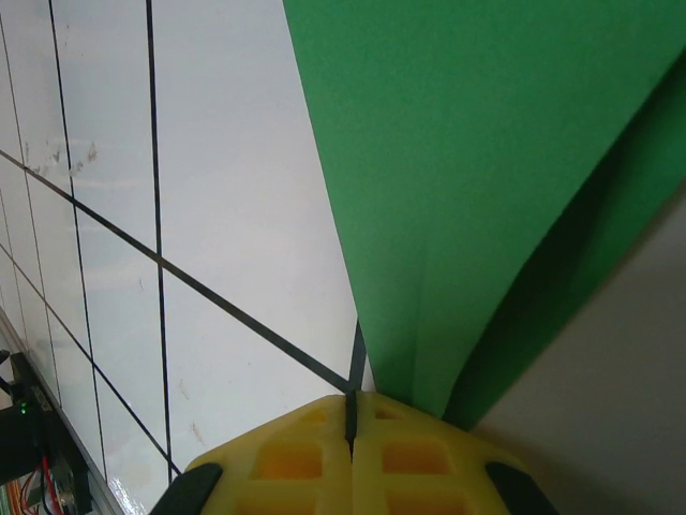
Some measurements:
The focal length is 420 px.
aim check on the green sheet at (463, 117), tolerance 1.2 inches no
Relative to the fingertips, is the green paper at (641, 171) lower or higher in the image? In the image, the green paper at (641, 171) appears higher than the fingertips.
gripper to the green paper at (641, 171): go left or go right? The answer is right.
